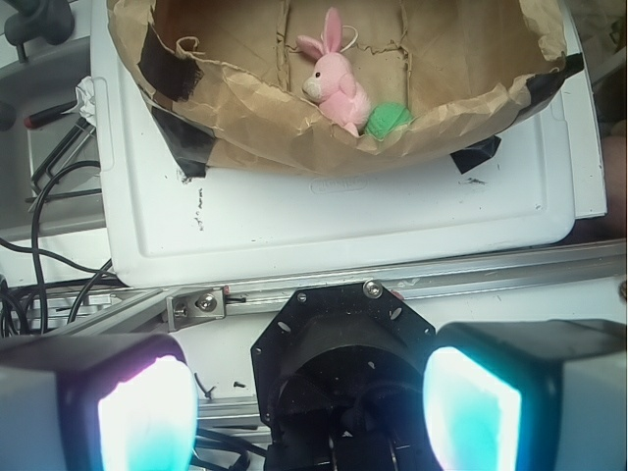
Euclidean distance the bunny at <337, 80> to the bag at <266, 109> (cm) = 11.0
estimated 3D distance, pixel <249, 181> to pixel <340, 232> (cm) = 8.8
distance camera to the bag at <266, 109> (cm) = 15.4
